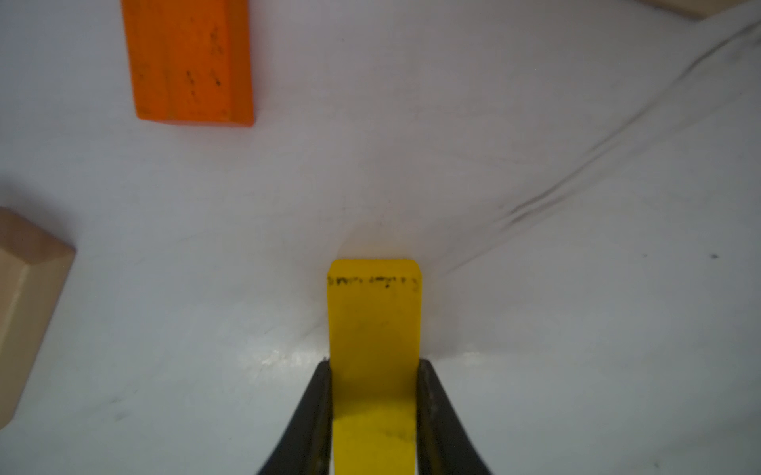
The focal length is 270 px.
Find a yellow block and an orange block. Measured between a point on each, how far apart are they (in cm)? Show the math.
Yellow block: at (373, 289), depth: about 7.9 cm
Orange block: at (186, 37), depth: about 6.9 cm
Difference across the image: about 8.0 cm
Depth difference = 7.9 - 6.9 = 1.0 cm
Total distance = sqrt(difference across the image^2 + depth difference^2) = sqrt(8.0^2 + 1.0^2) = 8.1 cm
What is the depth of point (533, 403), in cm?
10.4
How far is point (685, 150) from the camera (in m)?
0.08
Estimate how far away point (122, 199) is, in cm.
9.0
